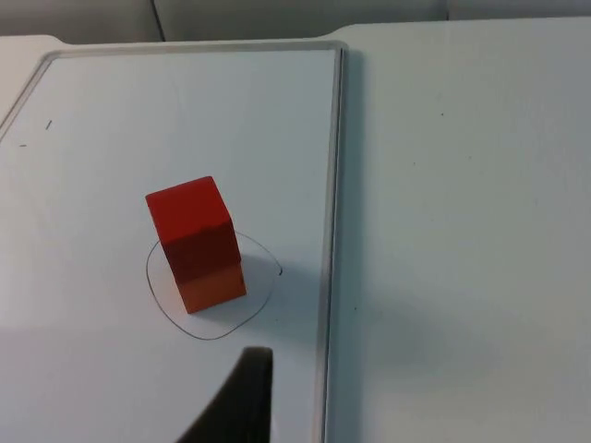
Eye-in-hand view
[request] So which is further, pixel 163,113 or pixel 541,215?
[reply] pixel 163,113
